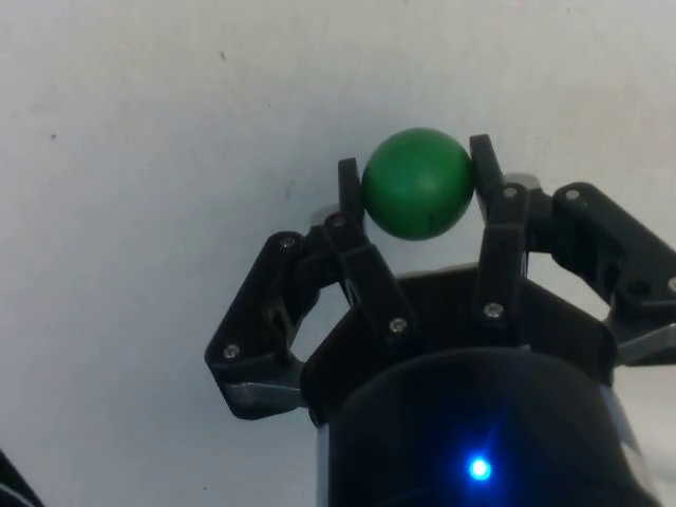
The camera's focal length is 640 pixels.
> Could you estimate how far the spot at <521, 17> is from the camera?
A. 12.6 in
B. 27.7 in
A
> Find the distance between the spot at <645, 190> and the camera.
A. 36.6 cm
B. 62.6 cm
A
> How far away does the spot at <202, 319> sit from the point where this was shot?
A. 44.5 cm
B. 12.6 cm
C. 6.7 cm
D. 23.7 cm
A
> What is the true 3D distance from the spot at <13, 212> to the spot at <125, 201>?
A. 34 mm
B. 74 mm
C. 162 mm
B
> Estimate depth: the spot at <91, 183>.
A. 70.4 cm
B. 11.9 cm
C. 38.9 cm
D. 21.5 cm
C
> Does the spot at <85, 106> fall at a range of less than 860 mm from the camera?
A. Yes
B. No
A
